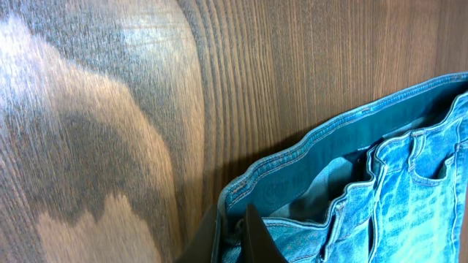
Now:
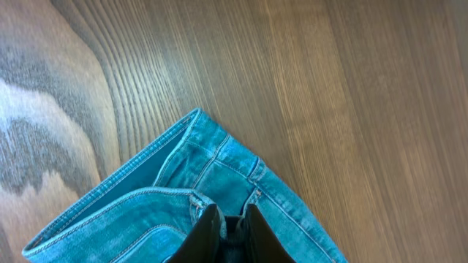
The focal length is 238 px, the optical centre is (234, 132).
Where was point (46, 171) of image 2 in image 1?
[110, 192]
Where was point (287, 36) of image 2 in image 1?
[398, 38]
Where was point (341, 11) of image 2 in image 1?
[451, 13]
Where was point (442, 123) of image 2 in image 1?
out of view
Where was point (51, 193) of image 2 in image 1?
[115, 222]
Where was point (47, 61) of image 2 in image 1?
[124, 28]
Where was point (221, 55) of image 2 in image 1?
[333, 52]
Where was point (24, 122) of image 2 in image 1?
[84, 120]
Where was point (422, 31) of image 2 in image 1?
out of view
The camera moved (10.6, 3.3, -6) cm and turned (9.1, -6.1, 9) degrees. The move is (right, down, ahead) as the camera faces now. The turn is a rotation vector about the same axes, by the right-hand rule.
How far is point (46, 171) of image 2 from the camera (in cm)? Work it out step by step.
Same point in image 1: (110, 192)
Lens distortion: small
Without the rotation = (110, 192) rotated by (-9.1, 6.1, -9) degrees = (148, 248)
Shift in x = 148 - 46 = 102 px
Pixels from centre = 148 - 234 = -86 px
Depth = (focal length × move right - pixels from centre × move ahead) / shift = (238 × 10.6 - (-86) × (-6)) / 102 = (2522.8 - 516) / 102 = 2006.8 / 102 = 19.7 cm
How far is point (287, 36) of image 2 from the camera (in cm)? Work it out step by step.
Same point in image 1: (398, 38)
Lens distortion: small
Without the rotation = (398, 38) rotated by (-9.1, 6.1, -9) degrees = (412, 47)
Shift in x = 412 - 287 = 125 px
Pixels from centre = 412 - 234 = 178 px
Depth = (focal length × move right - pixels from centre × move ahead) / shift = (238 × 10.6 - 178 × (-6)) / 125 = (2522.8 - (-1068)) / 125 = 3590.8 / 125 = 28.7 cm
